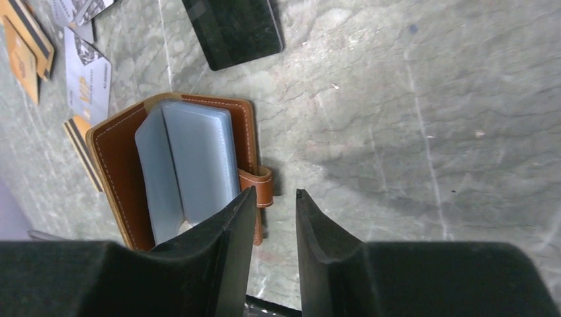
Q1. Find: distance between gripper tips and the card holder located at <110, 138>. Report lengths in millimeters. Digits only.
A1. 89

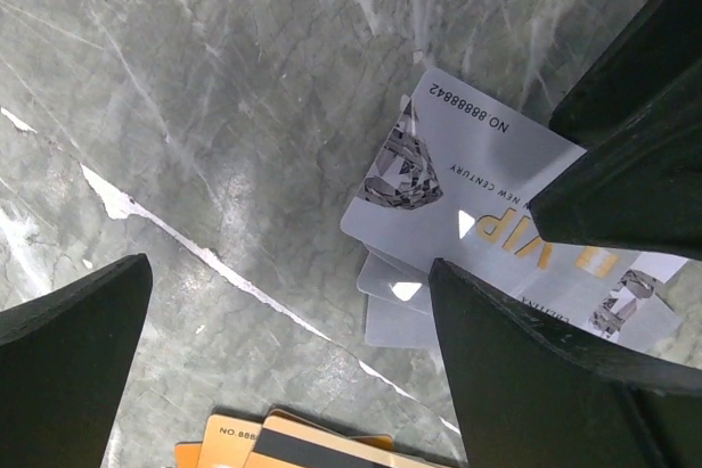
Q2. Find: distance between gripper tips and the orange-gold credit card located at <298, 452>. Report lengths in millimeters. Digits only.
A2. 83

